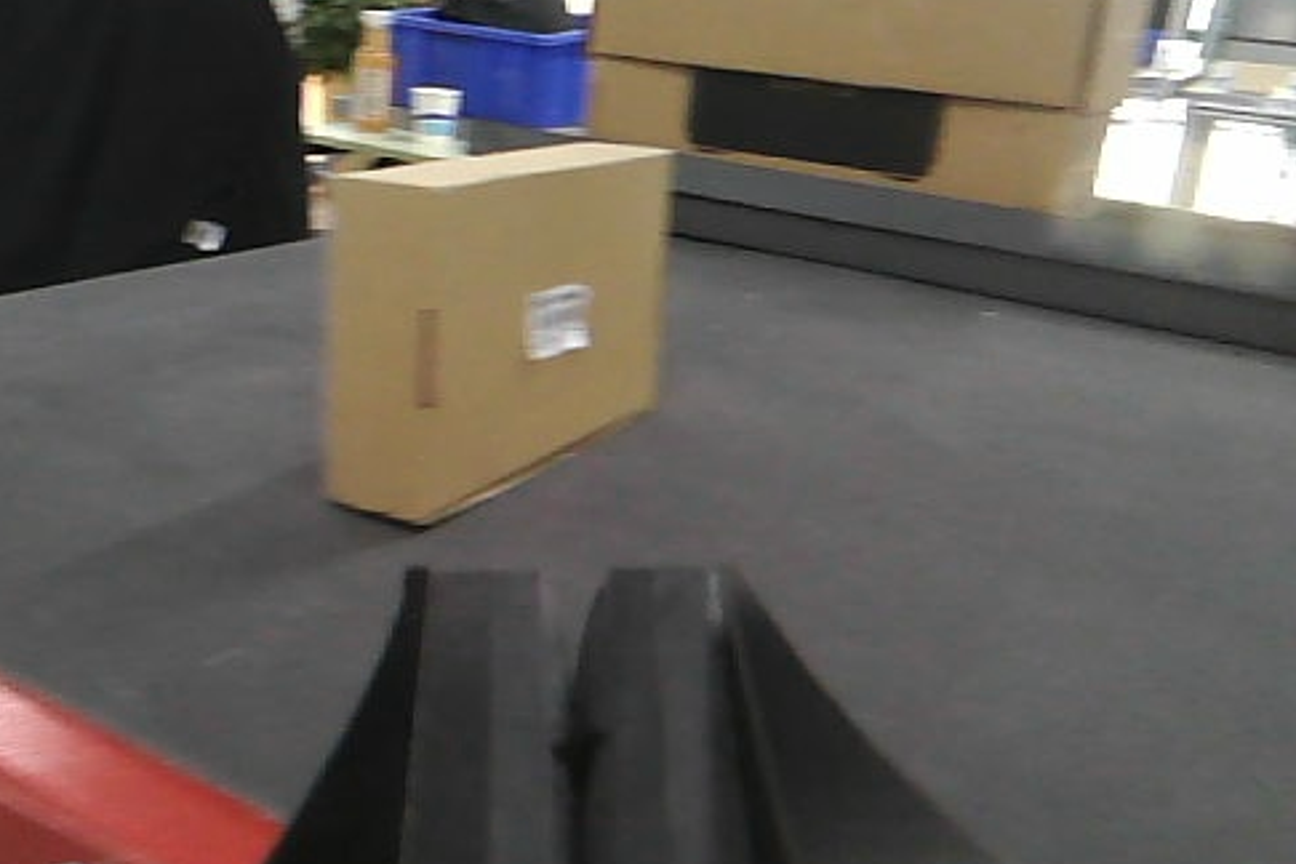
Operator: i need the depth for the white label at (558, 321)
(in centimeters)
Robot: 61 centimeters.
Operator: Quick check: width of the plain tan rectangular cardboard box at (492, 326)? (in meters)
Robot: Around 0.15 meters across.
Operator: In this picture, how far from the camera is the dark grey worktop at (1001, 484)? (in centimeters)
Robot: It's about 68 centimeters away.
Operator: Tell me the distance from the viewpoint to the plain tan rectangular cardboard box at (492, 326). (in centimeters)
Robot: It's 56 centimeters away.
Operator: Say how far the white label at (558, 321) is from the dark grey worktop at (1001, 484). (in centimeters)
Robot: About 25 centimeters apart.
